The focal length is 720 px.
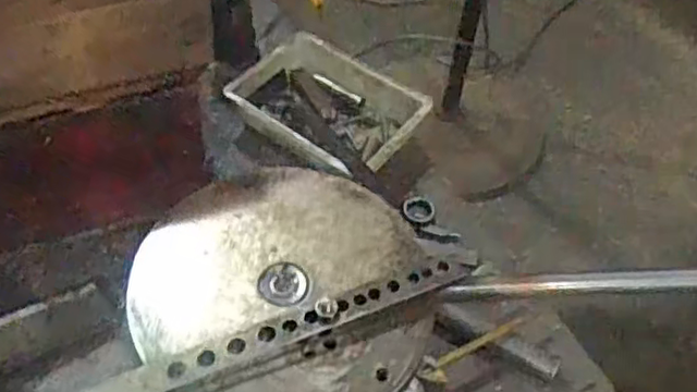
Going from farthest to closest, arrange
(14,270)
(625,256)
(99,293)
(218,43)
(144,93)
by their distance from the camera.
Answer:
(625,256) > (218,43) > (14,270) > (144,93) > (99,293)

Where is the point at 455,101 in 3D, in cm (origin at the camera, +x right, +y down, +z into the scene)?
(24.6, -21.6, 165.3)

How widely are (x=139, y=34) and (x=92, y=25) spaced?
3.6 cm

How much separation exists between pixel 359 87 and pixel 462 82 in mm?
907

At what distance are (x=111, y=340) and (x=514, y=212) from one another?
4.132 ft

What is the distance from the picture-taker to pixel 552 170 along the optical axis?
1.61m

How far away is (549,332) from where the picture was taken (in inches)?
23.69

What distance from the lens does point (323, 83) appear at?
0.75 m

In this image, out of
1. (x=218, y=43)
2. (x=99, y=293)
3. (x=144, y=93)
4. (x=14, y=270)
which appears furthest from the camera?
(x=218, y=43)

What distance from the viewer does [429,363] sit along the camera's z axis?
549mm

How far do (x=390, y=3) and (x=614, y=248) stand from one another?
902 millimetres

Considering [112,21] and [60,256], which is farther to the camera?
[60,256]

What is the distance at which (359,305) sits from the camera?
439 mm

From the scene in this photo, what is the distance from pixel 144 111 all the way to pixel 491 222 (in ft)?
3.88

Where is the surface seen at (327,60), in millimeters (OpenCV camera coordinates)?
(-22, -141, 749)

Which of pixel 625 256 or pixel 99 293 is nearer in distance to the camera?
pixel 99 293

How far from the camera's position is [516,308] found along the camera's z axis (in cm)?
61.2

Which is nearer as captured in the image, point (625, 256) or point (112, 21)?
point (112, 21)

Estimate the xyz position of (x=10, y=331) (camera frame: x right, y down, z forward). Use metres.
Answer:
(-0.213, 0.085, 0.454)

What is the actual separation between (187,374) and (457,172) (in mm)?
1288

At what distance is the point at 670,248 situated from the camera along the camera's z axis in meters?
1.58

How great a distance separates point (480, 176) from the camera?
1630 mm

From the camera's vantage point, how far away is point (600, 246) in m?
1.60
